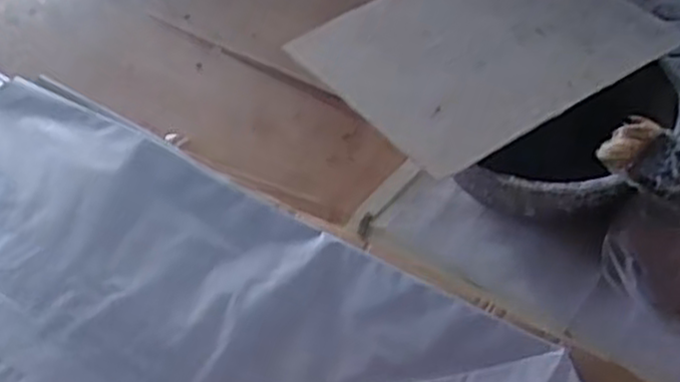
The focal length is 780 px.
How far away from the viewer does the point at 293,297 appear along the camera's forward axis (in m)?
0.59

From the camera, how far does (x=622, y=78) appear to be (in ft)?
2.06

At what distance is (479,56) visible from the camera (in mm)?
667

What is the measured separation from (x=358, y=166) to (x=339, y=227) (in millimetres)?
70

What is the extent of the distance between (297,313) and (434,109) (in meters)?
0.20

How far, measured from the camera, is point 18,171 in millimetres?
711

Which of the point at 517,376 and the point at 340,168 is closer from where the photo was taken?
the point at 517,376

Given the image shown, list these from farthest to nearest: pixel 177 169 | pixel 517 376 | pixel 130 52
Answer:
pixel 130 52 → pixel 177 169 → pixel 517 376

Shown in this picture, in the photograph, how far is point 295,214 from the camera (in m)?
0.68

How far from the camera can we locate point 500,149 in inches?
23.48

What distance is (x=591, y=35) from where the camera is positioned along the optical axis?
67.0 cm

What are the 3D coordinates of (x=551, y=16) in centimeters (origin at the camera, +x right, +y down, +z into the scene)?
(19.1, -15.8, 70.0)

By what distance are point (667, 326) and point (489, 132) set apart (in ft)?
0.65

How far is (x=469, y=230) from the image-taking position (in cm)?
64.4

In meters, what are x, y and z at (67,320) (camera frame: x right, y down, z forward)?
(-0.200, 0.096, 0.583)

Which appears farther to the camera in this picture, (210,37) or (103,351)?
(210,37)

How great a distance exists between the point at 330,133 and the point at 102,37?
13.75 inches

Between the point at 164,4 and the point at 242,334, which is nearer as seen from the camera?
the point at 242,334

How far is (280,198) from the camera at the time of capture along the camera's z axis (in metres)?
0.72

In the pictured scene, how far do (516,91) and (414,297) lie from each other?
0.601 ft

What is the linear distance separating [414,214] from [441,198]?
0.090 feet

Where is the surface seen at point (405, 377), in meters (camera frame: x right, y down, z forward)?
(0.047, 0.133, 0.546)

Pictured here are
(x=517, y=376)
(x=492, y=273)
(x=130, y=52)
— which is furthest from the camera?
(x=130, y=52)
